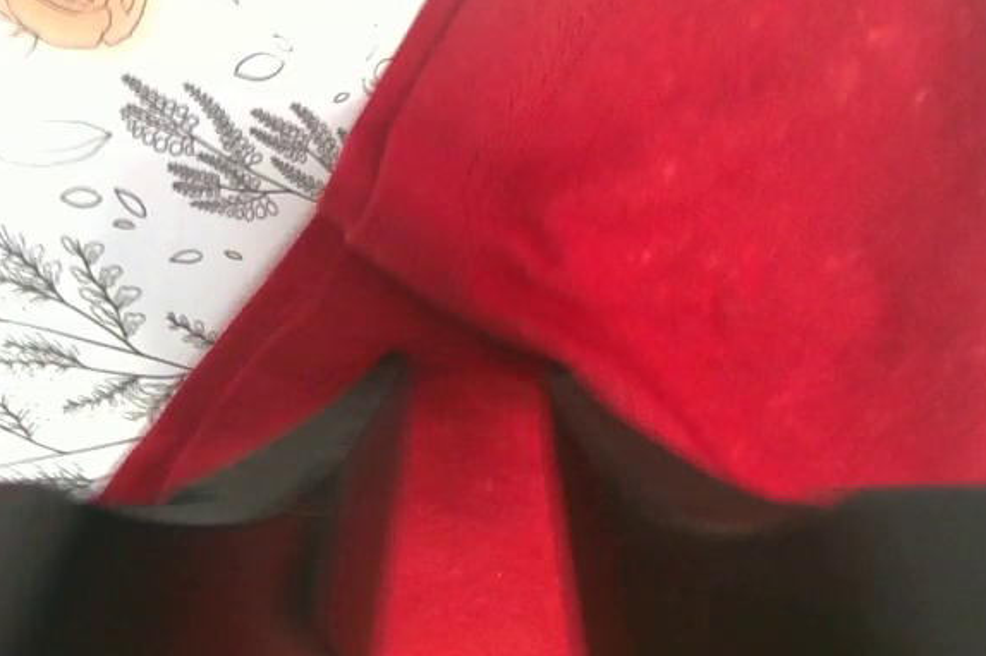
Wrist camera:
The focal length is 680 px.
<question>How far is the red cloth at pixel (693,139) from the end of the gripper fingers, in centimeters? Number only.</question>
<answer>6.8</answer>
